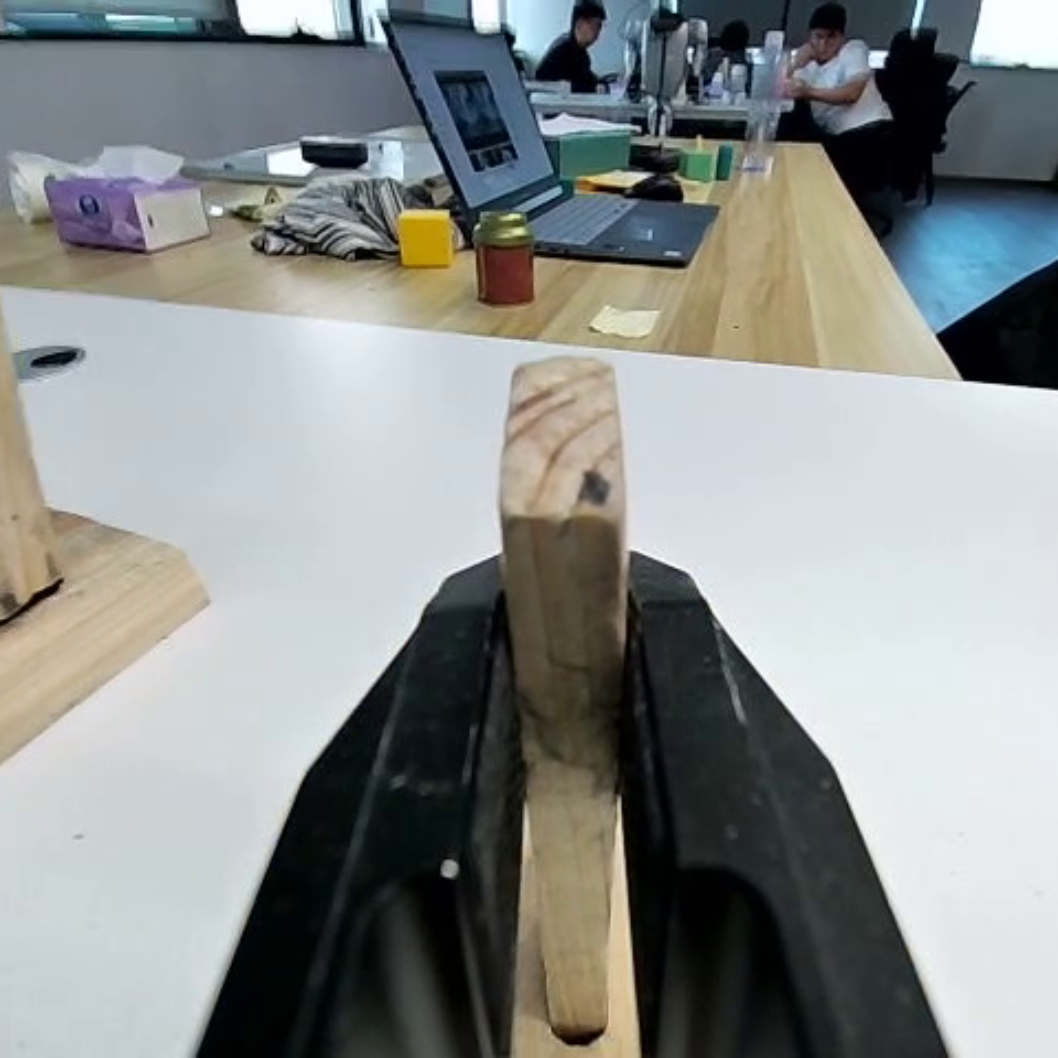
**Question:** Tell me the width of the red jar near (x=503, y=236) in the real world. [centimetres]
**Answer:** 4.5 centimetres

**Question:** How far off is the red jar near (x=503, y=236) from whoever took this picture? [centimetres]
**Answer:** Close to 54.0 centimetres.

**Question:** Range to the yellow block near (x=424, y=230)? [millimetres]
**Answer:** The yellow block near (x=424, y=230) sits about 640 millimetres away.

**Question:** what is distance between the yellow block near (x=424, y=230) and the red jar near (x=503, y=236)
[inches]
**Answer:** I get 5.5 inches.

